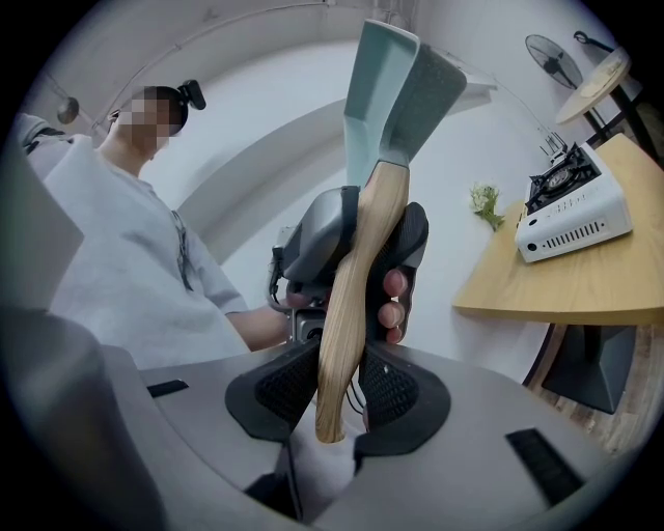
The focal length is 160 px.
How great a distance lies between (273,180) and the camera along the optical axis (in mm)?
501

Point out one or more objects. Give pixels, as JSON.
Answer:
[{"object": "wooden handle", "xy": [351, 295]}]

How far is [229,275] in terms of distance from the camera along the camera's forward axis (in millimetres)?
441

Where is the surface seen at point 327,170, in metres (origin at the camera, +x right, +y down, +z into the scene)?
(-0.029, -0.329, 0.506)

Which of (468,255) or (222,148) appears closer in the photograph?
(222,148)

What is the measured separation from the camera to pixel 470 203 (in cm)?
47.9

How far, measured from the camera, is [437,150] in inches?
21.10

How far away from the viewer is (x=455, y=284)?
0.429 meters

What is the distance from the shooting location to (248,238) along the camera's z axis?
46.2 centimetres

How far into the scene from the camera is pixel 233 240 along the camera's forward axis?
0.463 metres

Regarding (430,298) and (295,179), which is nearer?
(430,298)

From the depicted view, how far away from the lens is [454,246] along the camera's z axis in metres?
0.452

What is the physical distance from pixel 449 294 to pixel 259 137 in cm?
74.1

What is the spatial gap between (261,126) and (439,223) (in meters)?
0.659

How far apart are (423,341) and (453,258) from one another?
0.282 metres

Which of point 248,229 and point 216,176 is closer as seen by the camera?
point 216,176

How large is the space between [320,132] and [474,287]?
2.377 ft

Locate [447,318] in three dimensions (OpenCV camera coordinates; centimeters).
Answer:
(34.6, 17.1, 40.9)
